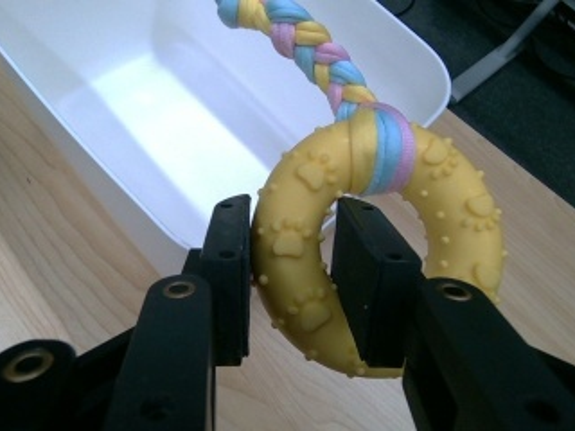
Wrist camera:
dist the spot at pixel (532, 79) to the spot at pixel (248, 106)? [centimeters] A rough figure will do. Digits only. 149
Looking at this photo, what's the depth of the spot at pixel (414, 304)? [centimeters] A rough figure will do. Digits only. 8
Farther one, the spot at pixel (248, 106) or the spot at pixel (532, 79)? spot at pixel (532, 79)
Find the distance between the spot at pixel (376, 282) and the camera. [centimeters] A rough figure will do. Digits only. 8
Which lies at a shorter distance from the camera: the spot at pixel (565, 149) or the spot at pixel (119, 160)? spot at pixel (119, 160)
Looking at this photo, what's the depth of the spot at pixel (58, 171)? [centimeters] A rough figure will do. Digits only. 30
